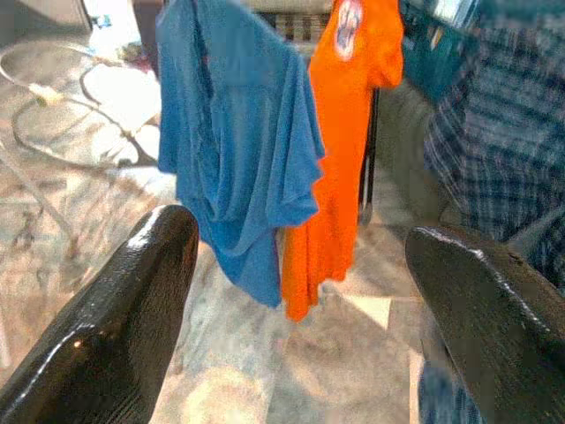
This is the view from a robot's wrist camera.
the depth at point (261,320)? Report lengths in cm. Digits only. 96.9
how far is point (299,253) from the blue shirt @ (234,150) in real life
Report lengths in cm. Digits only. 21.5
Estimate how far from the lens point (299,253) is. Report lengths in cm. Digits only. 63.5
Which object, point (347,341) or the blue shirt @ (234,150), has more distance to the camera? point (347,341)
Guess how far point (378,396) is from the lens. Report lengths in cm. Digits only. 84.1
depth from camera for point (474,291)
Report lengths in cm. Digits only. 7.4
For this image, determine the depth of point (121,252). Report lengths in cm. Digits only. 7.3
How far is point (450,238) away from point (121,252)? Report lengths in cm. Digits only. 7.3
